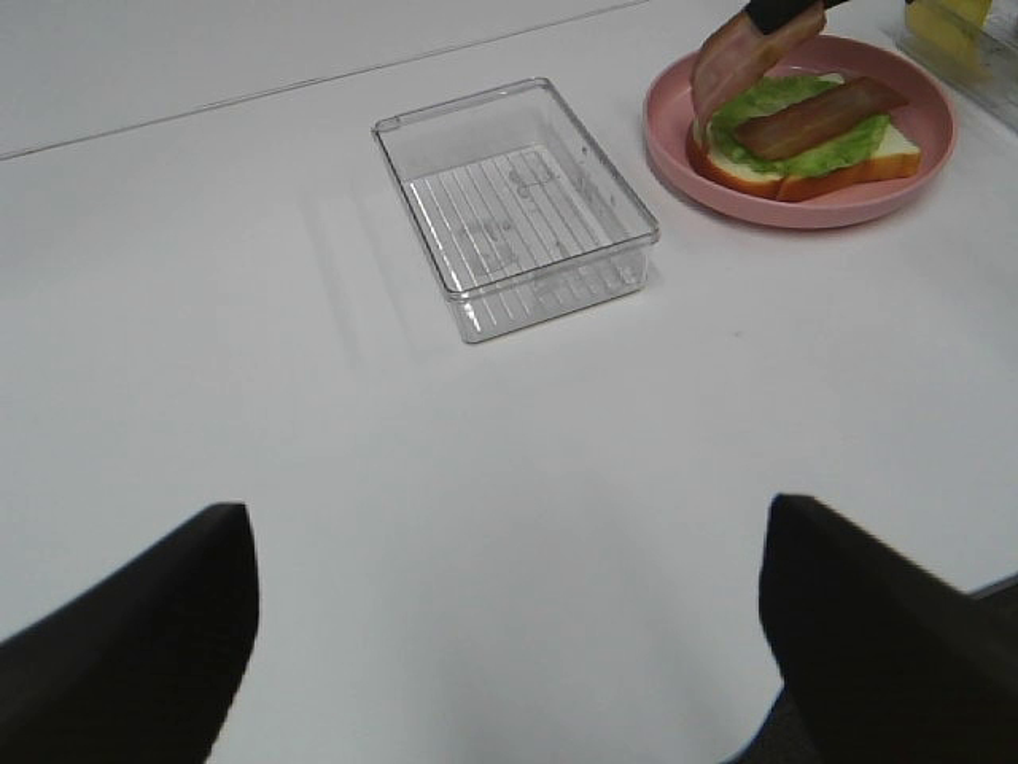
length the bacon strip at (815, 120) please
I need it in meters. I'd guess 0.115 m.
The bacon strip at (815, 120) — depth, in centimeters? It's 54.1 cm away.
